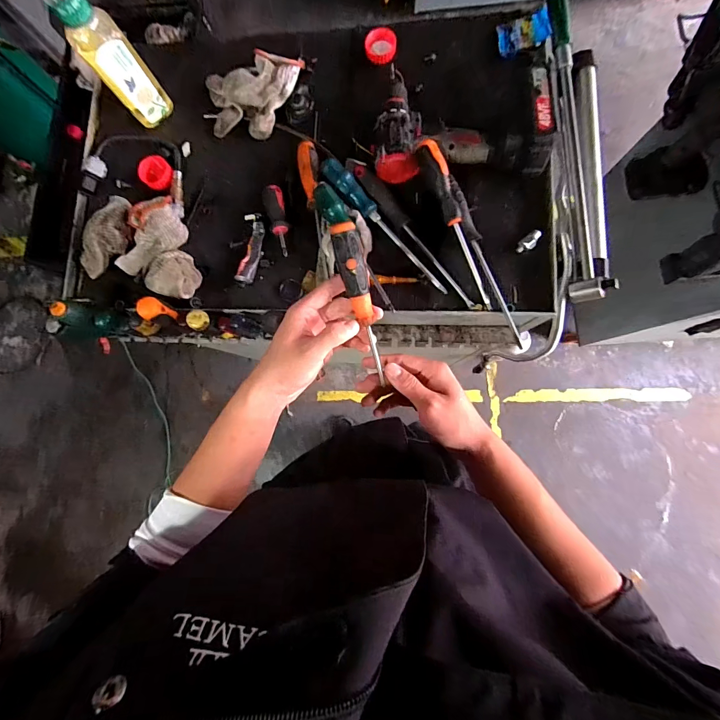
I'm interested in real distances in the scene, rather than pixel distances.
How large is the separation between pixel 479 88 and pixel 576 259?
10.67 inches

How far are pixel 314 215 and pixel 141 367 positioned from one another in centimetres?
128.9

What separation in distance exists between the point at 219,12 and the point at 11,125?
1211mm

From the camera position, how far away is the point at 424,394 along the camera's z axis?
1.190 ft

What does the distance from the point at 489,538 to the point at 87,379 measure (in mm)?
1773

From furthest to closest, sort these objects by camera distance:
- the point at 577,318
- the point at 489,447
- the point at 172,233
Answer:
the point at 577,318 > the point at 172,233 > the point at 489,447

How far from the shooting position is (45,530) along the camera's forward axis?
1.532 meters

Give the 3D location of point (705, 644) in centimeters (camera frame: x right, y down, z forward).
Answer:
(126.3, 103.6, 137.0)

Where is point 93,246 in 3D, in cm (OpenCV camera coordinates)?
(-37.0, -15.9, 49.1)

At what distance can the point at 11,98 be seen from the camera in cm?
132.1

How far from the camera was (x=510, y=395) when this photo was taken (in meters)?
1.429

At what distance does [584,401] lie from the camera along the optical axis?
1419 millimetres

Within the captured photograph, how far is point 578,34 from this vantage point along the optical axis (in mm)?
1603

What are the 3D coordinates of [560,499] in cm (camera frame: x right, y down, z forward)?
(77.0, 53.2, 141.3)

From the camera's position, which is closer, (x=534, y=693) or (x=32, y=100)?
(x=534, y=693)

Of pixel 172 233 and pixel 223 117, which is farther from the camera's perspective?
pixel 223 117

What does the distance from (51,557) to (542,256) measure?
2.082 m

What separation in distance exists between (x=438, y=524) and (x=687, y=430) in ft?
5.374

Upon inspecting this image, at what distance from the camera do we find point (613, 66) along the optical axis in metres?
1.627

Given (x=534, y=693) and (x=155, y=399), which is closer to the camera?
(x=534, y=693)

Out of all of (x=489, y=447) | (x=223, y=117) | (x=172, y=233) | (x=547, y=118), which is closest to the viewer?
(x=489, y=447)

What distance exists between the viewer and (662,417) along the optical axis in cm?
139.1

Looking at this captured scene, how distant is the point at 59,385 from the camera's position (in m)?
1.563
